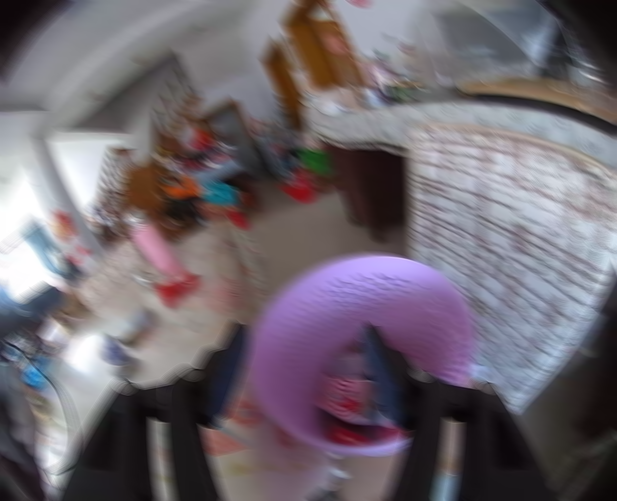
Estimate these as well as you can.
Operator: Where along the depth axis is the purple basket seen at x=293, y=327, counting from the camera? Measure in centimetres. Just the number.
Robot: 28.3
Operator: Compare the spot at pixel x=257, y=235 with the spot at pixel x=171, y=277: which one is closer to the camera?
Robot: spot at pixel x=171, y=277
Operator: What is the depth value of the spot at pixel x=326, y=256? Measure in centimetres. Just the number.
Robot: 169.5
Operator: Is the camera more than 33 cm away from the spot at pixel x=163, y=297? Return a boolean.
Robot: true
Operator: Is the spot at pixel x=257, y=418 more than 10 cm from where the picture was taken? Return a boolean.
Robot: true
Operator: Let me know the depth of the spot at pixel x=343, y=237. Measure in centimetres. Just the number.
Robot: 180.7
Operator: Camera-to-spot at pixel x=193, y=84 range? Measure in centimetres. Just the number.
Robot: 335.7
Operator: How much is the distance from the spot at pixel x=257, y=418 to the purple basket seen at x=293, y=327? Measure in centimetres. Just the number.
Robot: 12.0
